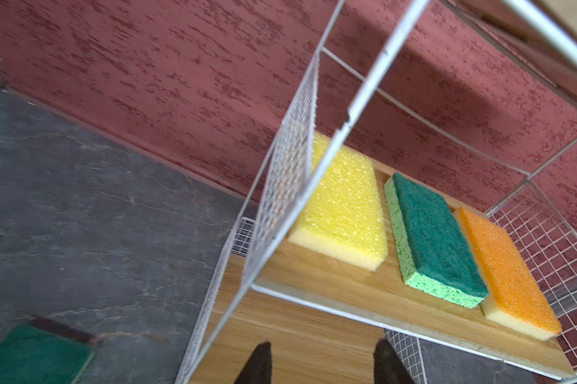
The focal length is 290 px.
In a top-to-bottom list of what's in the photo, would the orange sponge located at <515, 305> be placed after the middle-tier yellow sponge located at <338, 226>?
Yes.
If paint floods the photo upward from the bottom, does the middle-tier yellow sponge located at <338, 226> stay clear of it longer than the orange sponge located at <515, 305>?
Yes.
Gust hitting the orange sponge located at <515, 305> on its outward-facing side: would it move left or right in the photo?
Left.
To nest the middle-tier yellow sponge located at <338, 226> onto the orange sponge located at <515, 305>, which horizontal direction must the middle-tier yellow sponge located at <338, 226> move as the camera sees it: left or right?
Right.
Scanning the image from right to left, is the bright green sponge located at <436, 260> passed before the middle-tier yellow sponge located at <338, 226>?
Yes.
